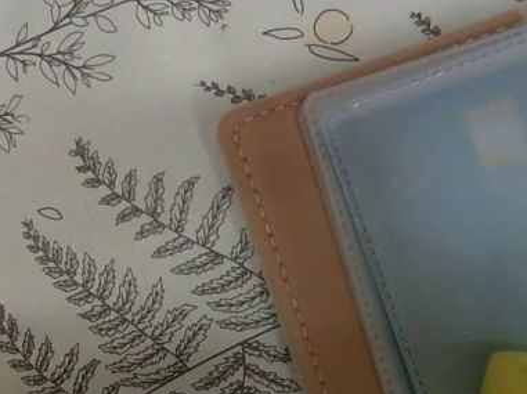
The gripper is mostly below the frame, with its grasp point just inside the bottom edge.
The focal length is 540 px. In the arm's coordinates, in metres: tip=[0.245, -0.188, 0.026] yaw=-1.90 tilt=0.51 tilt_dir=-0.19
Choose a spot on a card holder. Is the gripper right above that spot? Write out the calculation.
Card holder: pixel (302, 271)
Where the gripper would land: (217, 364)
Error right in the image: about 0.016 m
Error up in the image: about 0.018 m
Image right, in the arm's axes = (cos(yaw), sin(yaw)) = (cos(-1.90), sin(-1.90)) = (-0.323, -0.946)
Image up, in the arm's axes = (-sin(yaw), cos(yaw)) = (0.946, -0.323)
Move = error right * image right + error up * image up = 0.016 * (-0.323, -0.946) + 0.018 * (0.946, -0.323) = (0.012, -0.021) m
Goal = tip + move = (0.245, -0.188) + (0.012, -0.021) = (0.257, -0.209) m
Length of the move = sqrt(0.012^2 + (-0.021)^2) = 0.024 m
Lined up (within 0.02 m)? 0.024 >= 0.02, so no
